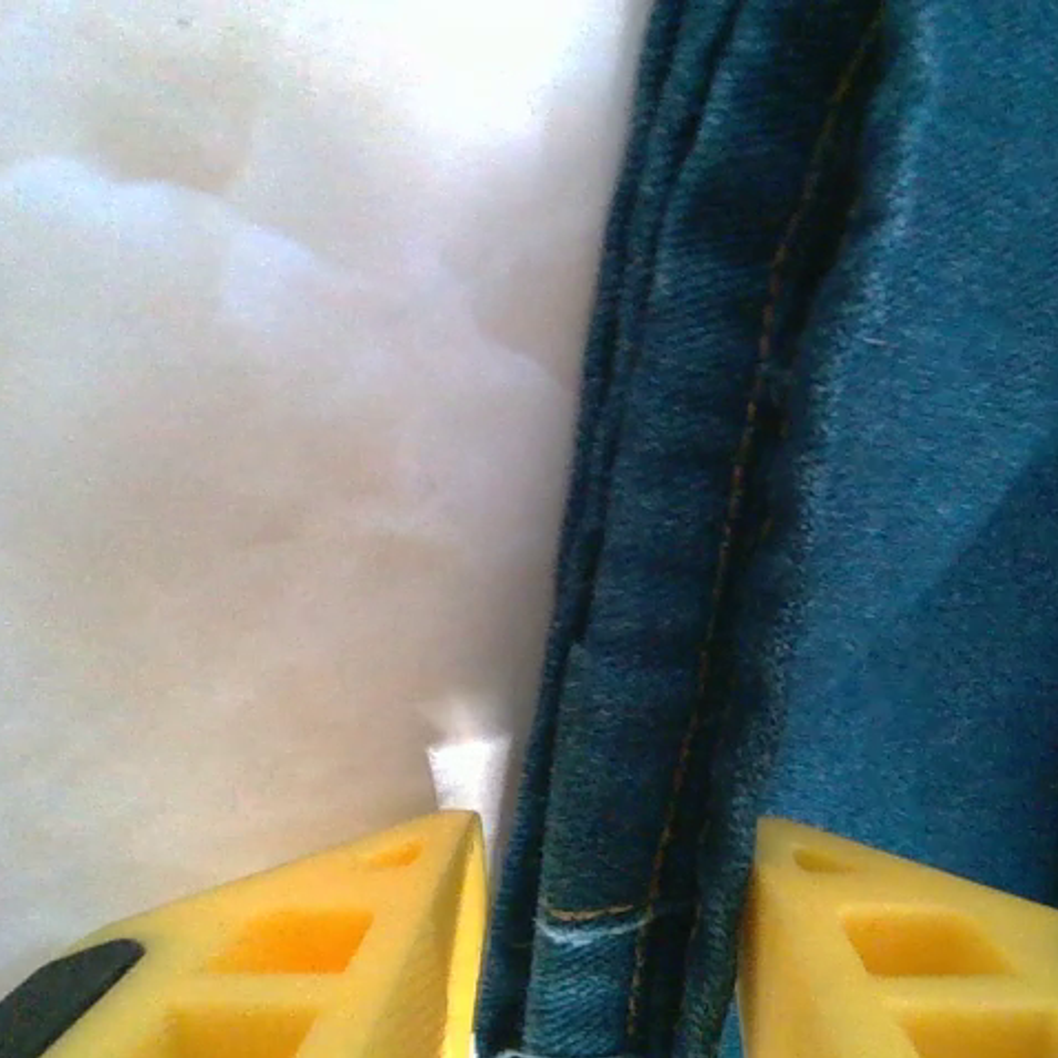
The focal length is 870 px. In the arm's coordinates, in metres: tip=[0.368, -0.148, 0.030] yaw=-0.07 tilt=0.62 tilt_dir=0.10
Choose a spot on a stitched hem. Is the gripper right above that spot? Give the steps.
Stitched hem: pixel (638, 665)
Spot straight below the gripper: (608, 856)
Gap right in the image ≈ 0.001 m
Gap up in the image ≈ 0.025 m
Image right, in the arm's axes = (cos(yaw), sin(yaw)) = (cos(-0.07), sin(-0.07)) = (0.998, -0.070)
Image up, in the arm's axes = (-sin(yaw), cos(yaw)) = (0.070, 0.998)
Move = gap right × image right + gap up × image up = 0.001 × (0.998, -0.070) + 0.025 × (0.070, 0.998) = (0.003, 0.025) m
New position = tip + move = (0.368, -0.148) + (0.003, 0.025) = (0.371, -0.123) m
Length of the move = √(0.003² + 0.025²) = 0.025 m
Lined up (within 0.02 m)? 0.025 ≥ 0.02, so no
